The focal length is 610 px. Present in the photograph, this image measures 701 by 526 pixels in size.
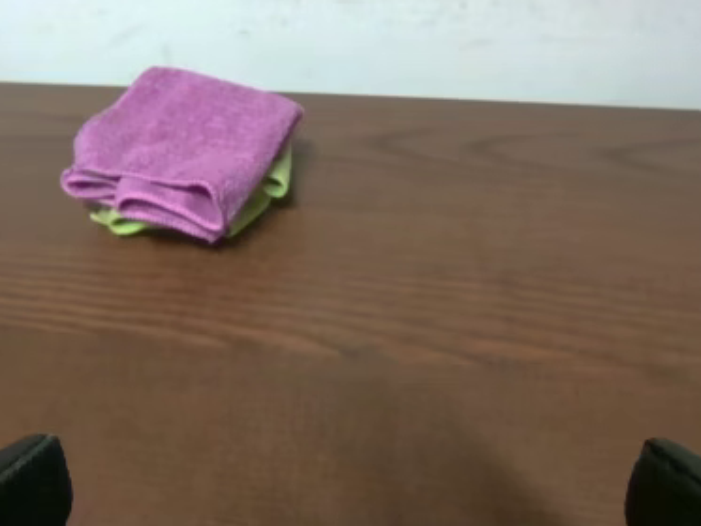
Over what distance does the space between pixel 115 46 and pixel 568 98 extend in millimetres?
467

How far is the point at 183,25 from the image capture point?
0.607 metres

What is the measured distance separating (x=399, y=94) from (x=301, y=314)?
347 mm

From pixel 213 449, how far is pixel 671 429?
217 millimetres

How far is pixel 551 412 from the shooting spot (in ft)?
0.984

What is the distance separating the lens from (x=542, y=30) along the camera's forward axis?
1.881ft

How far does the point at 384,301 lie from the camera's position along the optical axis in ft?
1.193

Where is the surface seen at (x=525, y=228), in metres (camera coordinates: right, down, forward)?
(0.121, -0.024, 0.425)

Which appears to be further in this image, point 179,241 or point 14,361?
point 179,241

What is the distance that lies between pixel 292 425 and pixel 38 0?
54.9 cm

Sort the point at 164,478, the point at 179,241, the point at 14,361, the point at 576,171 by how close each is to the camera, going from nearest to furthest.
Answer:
1. the point at 164,478
2. the point at 14,361
3. the point at 179,241
4. the point at 576,171

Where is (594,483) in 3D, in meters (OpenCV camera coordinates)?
(0.107, 0.097, 0.270)

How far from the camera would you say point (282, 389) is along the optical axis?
0.311m

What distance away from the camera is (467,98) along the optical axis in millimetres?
601

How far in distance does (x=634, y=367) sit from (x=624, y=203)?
168 millimetres

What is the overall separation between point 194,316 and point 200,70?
36.9 cm

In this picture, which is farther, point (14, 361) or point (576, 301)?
point (576, 301)

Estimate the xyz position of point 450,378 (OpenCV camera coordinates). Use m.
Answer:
(0.051, 0.060, 0.317)

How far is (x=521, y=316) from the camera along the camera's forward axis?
354mm

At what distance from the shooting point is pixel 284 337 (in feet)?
1.117

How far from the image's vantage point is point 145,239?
41.4 centimetres

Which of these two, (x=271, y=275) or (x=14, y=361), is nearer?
(x=14, y=361)

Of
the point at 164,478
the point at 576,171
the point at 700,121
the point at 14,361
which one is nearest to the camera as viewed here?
the point at 164,478
